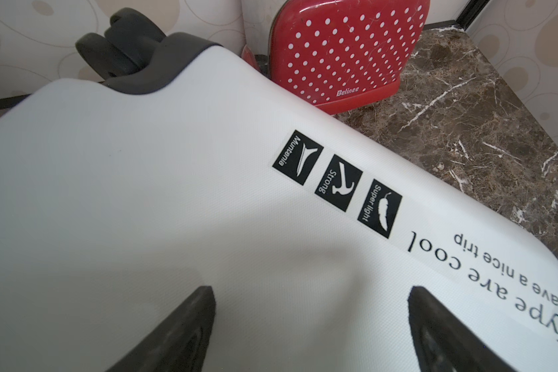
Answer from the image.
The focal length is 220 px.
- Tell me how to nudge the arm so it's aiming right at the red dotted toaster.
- 29 mm right; 112 mm up
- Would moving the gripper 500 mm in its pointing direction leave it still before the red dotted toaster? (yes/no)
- no
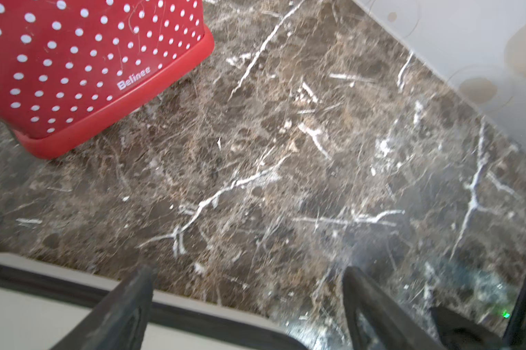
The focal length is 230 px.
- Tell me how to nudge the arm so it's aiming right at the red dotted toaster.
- 157 mm left; 83 mm up
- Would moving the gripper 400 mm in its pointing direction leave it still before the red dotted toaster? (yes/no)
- no
